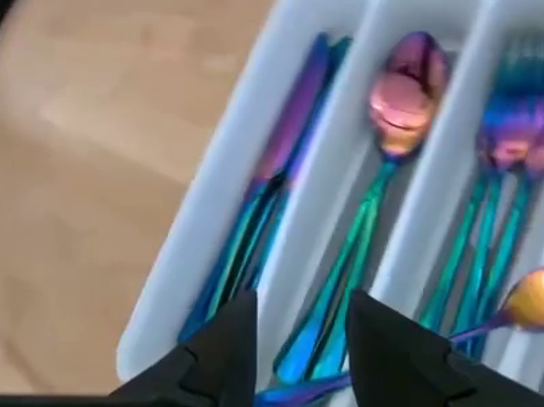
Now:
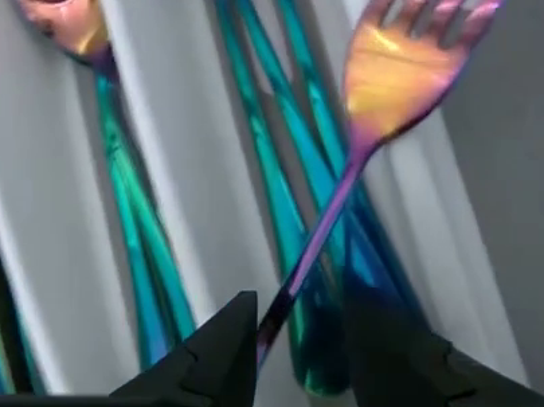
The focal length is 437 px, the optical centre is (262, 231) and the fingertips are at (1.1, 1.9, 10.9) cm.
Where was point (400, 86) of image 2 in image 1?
[540, 310]
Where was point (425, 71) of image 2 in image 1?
out of view
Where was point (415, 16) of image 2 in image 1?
out of view
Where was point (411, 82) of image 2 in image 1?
out of view
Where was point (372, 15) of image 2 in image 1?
out of view
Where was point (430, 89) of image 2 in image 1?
out of view
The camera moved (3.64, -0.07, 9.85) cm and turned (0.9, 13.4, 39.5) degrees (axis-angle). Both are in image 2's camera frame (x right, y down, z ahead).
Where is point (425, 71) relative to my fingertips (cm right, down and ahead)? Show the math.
In image 1: out of view, so can't triangulate
Depth by eye: about 10.3 cm
Right of the camera = (x - centre x) * depth / focal length = (425 - 262) * 10.3 / 437 = 3.8 cm
Down from the camera = (y - centre y) * depth / focal length = (71 - 231) * 10.3 / 437 = -3.8 cm
Offset = (right, down, depth) - fingertips = (3.8, -3.8, 10.3) - (1.1, 1.9, 10.9) = (2.7, -5.7, -0.6) cm
Between the fingers? no
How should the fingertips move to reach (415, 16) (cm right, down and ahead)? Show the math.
In image 1: out of view, so can't triangulate
Depth by eye: about 10.3 cm
Right of the camera = (x - centre x) * depth / focal length = (415 - 262) * 10.3 / 437 = 3.6 cm
Down from the camera = (y - centre y) * depth / focal length = (16 - 231) * 10.3 / 437 = -5.1 cm
Offset = (right, down, depth) - fingertips = (3.6, -5.1, 10.3) - (1.1, 1.9, 10.9) = (2.5, -7.0, -0.6) cm
Between the fingers? no
